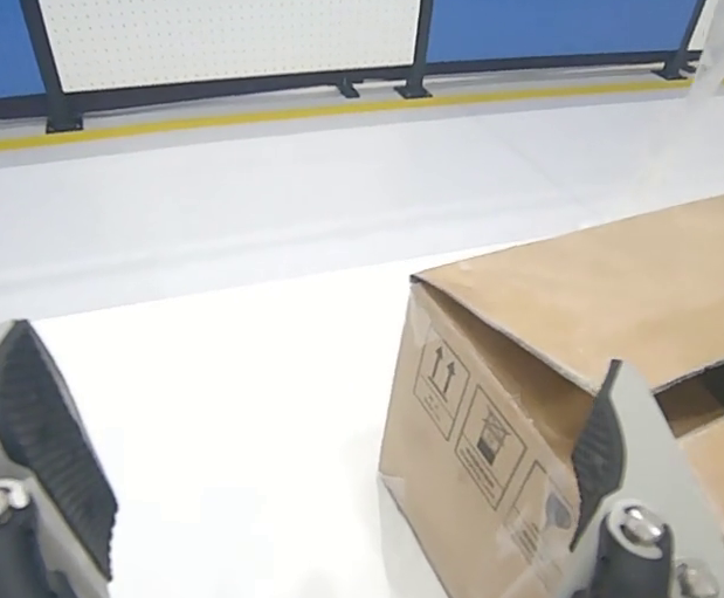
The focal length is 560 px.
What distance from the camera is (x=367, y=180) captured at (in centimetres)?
194.4

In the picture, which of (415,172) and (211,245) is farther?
(415,172)

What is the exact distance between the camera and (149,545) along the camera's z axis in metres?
0.309

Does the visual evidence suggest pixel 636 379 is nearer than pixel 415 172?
Yes

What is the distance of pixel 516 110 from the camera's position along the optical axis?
2483mm

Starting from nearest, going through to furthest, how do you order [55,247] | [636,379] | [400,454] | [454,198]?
[636,379] < [400,454] < [55,247] < [454,198]

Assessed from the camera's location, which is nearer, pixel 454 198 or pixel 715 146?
pixel 454 198

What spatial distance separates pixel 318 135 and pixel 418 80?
66.9 cm

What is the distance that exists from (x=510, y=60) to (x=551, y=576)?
9.218ft

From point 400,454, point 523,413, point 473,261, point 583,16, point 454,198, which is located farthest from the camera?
point 583,16

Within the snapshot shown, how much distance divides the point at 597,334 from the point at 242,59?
2.323 meters

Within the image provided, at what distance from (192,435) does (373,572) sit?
0.494 feet

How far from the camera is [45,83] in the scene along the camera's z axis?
2014 millimetres

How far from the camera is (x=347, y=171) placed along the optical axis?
198.7 centimetres

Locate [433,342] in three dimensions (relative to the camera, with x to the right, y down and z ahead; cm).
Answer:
(3.2, 1.9, 24.9)

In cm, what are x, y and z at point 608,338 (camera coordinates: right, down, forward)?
(8.5, 1.4, 19.8)

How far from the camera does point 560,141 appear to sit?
2276mm

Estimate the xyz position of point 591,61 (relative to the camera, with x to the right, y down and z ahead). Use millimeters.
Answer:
(1109, -1153, 2835)

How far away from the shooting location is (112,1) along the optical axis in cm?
194.3

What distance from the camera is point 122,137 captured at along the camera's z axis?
6.863 feet

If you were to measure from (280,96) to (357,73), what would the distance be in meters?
0.344

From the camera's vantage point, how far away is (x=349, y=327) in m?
0.463

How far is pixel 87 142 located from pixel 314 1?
1.022m
